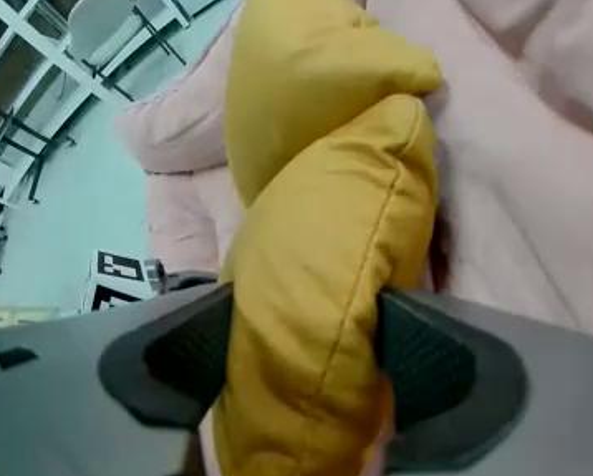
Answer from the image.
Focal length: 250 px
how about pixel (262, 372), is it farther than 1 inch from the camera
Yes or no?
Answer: Yes
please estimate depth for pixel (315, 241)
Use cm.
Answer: About 8.6 centimeters.
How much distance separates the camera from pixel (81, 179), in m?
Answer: I'd estimate 1.526 meters.
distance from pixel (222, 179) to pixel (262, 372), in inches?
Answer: They're about 18.5 inches apart.
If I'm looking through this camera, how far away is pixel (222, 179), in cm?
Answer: Around 50.5 centimeters.
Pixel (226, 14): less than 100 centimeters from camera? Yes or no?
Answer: No
